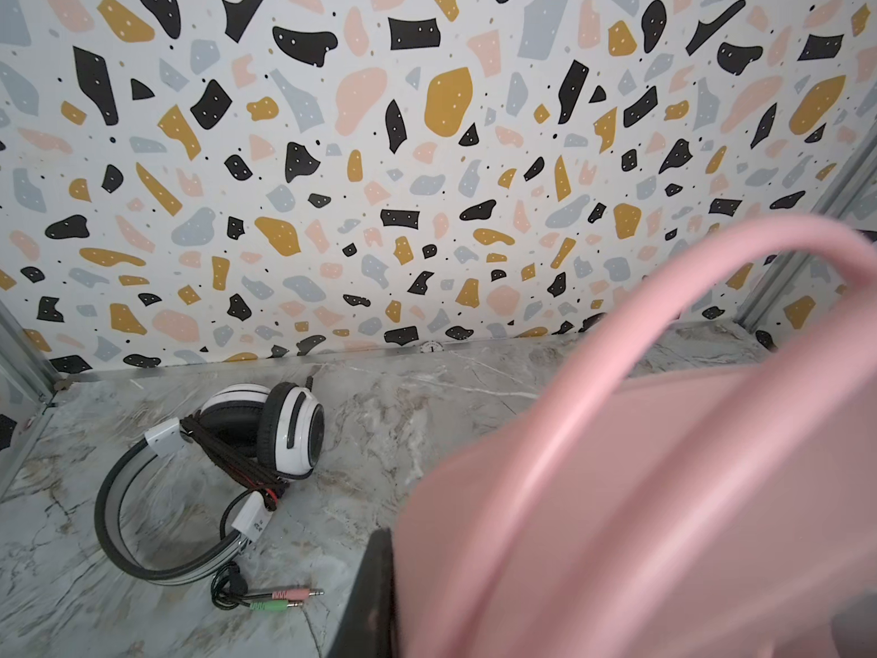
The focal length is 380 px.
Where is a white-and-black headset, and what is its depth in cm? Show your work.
Pixel: (262, 424)
Edges: (169, 419), (262, 531)
Size in pixels = √((262 − 169)² + (531 − 419)²) = 146 px
True size ≈ 15.3 cm
Depth = focal length × true size ÷ size in pixels = 380 × 15.3 ÷ 146 = 39.8 cm
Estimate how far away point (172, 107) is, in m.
0.384
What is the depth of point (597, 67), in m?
0.430
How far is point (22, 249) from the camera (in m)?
0.441
